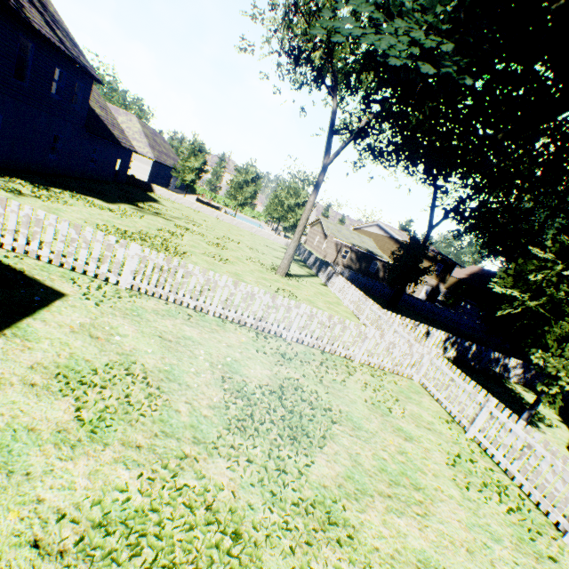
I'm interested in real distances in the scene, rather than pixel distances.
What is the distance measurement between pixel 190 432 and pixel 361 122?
16.3 m

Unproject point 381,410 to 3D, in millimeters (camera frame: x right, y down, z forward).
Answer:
(2477, 3201, 7238)

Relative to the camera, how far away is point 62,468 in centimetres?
318

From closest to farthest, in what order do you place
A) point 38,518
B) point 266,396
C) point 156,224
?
point 38,518, point 266,396, point 156,224

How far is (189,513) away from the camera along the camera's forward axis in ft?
10.7

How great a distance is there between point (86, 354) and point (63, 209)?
10720 millimetres

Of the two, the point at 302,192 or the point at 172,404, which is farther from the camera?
the point at 302,192

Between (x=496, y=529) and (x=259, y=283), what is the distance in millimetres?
11250

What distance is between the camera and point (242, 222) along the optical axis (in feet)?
116

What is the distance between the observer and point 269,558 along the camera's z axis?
10.4 ft

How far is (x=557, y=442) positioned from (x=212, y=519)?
12951 millimetres

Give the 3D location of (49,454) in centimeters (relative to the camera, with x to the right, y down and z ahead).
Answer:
(-269, 194, 325)

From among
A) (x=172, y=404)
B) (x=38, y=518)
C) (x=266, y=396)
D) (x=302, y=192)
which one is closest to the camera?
(x=38, y=518)

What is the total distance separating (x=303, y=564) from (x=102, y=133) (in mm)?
29325

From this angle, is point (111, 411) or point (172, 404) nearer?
point (111, 411)

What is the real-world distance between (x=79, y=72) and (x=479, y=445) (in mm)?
27442

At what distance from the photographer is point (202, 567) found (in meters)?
2.81

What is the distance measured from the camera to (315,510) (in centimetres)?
392

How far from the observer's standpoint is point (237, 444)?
443 cm

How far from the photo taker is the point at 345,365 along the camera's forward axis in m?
8.89

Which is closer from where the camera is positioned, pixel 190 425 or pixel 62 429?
pixel 62 429

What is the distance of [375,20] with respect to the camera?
11930 millimetres

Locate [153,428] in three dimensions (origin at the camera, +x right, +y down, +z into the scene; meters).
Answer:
(-1.90, 2.08, 4.11)
